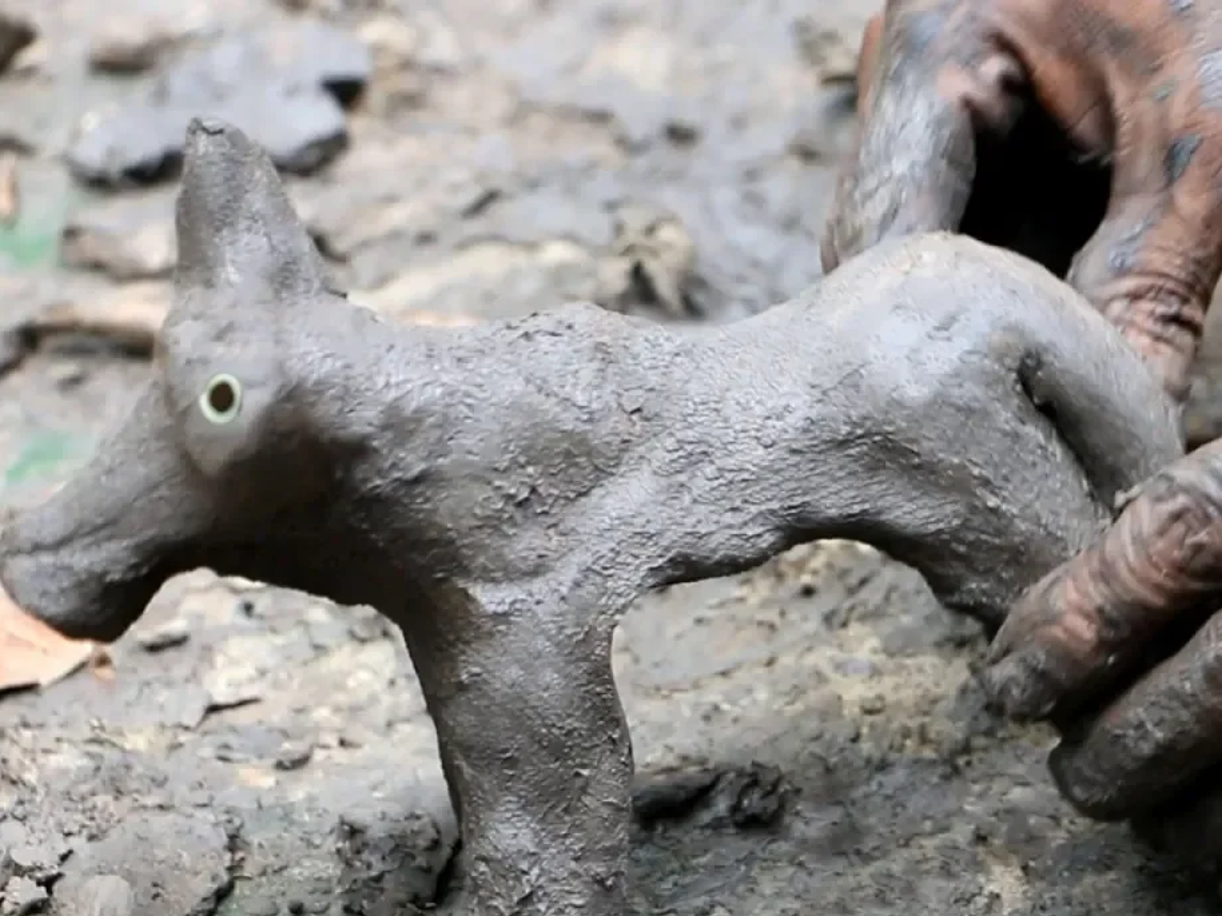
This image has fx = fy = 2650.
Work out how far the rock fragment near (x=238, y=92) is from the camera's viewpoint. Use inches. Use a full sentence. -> The rock fragment near (x=238, y=92) appears at a camera distance of 23.3 in.
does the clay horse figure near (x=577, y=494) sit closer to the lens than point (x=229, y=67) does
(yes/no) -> Yes.
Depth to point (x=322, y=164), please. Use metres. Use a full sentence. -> The estimated depth of point (x=322, y=164) from the camera is 0.583 m.
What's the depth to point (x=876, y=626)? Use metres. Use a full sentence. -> Looking through the camera, point (x=876, y=626) is about 0.457 m away.
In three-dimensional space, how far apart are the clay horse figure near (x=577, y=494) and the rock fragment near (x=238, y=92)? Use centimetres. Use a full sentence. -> The distance separating the clay horse figure near (x=577, y=494) and the rock fragment near (x=238, y=92) is roughly 26.4 cm.
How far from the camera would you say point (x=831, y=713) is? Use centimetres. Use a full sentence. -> The distance between the lens and point (x=831, y=713) is 43.2 cm.
